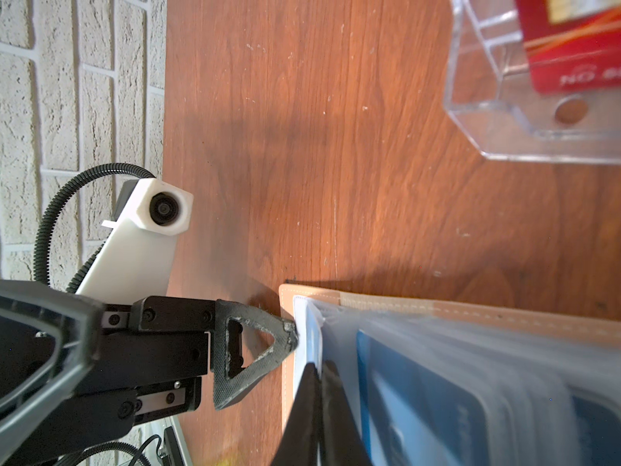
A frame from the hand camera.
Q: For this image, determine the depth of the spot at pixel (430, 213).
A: The spot at pixel (430, 213) sits about 0.089 m away.
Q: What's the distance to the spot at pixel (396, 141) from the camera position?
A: I'd estimate 0.098 m.
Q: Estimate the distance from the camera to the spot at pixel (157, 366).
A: Around 0.168 m.
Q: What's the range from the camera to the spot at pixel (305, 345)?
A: It's roughly 0.142 m from the lens.
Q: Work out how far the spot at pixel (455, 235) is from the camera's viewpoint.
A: Roughly 0.082 m.
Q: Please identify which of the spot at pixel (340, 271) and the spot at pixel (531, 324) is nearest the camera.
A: Looks like the spot at pixel (531, 324).
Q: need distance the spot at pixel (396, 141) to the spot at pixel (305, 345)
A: About 0.106 m.
